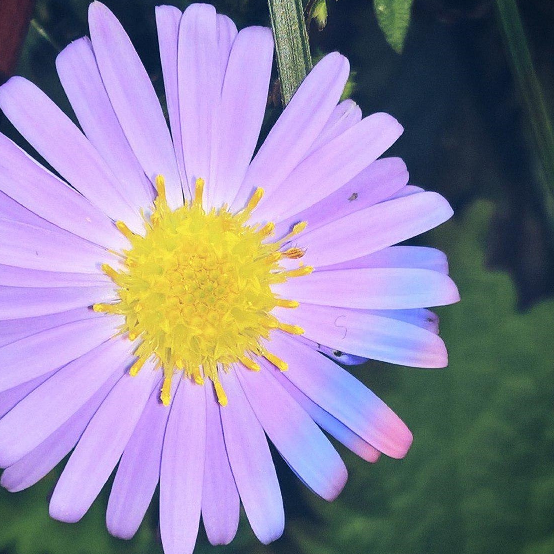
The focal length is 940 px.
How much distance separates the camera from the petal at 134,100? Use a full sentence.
Judging by eye, the petal at 134,100 is 50 mm from the camera.
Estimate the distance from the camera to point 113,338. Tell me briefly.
The depth of point 113,338 is 54 mm.
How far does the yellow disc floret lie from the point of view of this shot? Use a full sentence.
The photo places the yellow disc floret at a depth of 54 mm.
